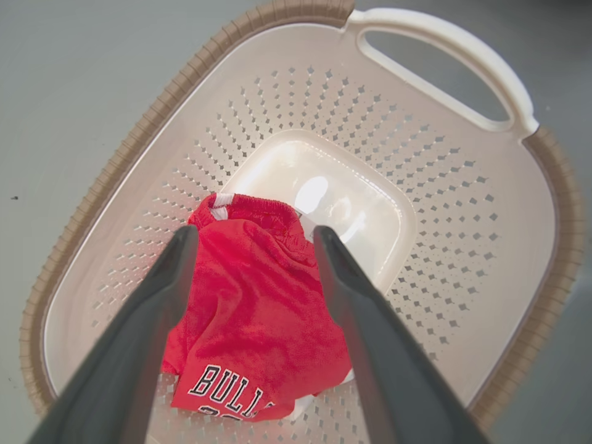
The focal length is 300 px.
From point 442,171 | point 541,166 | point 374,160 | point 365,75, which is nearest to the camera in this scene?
point 541,166

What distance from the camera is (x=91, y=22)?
324mm

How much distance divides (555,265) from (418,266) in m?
0.110

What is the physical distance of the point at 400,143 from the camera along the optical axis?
0.816 feet

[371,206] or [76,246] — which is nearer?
[76,246]

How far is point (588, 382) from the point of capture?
0.325 metres

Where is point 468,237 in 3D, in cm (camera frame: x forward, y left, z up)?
(21.9, -11.8, -1.0)

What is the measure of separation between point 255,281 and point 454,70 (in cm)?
29.8

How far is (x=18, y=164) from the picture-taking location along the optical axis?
318 mm

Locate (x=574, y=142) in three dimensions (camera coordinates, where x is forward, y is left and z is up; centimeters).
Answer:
(32.7, -28.7, 8.3)

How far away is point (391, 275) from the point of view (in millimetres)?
287

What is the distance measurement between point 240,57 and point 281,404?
0.246 m

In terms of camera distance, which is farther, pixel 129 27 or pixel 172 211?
pixel 129 27

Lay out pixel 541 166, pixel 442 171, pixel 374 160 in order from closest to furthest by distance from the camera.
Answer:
pixel 541 166 < pixel 442 171 < pixel 374 160

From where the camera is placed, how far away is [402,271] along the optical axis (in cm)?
27.9

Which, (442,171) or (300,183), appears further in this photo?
(300,183)

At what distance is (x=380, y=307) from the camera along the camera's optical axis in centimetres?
7.0

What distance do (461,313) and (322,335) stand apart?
90 mm

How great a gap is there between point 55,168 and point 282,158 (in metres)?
0.265

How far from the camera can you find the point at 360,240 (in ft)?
1.011

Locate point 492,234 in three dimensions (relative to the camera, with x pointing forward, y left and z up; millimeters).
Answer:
(200, -122, -7)

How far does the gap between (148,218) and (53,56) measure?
0.280 meters

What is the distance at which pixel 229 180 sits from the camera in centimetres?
29.7
